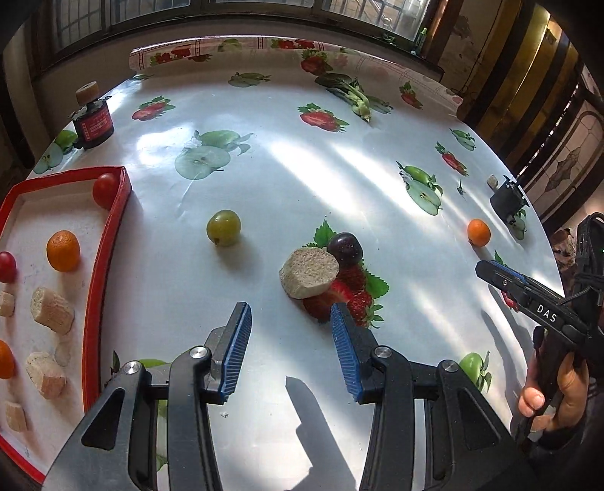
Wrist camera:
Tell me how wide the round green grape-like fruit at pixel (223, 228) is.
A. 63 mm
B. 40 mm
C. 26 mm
C
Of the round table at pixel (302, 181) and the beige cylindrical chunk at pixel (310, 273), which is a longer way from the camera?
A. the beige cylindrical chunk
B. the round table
B
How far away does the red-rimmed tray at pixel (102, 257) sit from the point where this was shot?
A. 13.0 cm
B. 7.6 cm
A
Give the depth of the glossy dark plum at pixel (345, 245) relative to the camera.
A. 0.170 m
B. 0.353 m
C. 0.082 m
A
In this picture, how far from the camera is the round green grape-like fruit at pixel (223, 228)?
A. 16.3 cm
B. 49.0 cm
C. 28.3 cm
A
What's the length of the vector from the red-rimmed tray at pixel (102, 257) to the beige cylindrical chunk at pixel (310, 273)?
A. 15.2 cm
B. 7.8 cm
A
